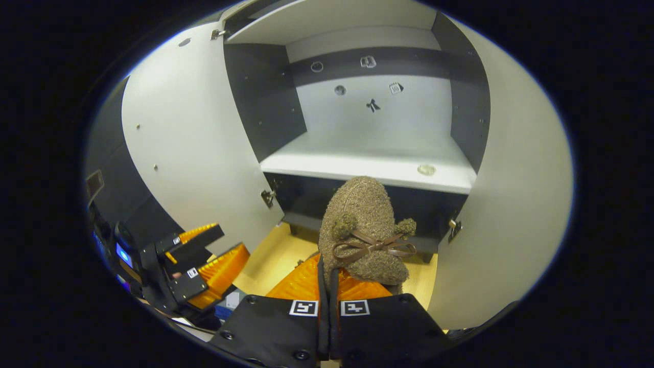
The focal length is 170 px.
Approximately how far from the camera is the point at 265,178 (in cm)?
41.3

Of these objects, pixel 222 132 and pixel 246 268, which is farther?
pixel 246 268

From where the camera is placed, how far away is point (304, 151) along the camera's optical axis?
0.407 metres

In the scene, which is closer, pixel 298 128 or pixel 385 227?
pixel 385 227

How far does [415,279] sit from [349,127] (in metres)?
0.582

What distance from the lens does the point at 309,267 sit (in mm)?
118

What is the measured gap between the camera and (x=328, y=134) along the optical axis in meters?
0.515

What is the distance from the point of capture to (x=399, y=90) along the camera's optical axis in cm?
35.5

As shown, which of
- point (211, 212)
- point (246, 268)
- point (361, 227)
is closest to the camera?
point (361, 227)

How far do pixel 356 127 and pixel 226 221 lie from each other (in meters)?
0.488

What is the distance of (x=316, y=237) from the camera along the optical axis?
0.554m

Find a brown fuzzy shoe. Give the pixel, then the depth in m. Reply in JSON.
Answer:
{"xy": [363, 224], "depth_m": 0.120}

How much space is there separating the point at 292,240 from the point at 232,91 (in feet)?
1.825

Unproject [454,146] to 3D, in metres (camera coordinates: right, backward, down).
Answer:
(0.324, -0.312, -0.118)

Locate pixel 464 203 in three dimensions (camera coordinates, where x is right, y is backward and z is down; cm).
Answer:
(23.7, -20.9, 3.0)

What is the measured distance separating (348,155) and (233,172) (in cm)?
26.2

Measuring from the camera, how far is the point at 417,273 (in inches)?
14.46

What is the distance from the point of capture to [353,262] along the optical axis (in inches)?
4.05
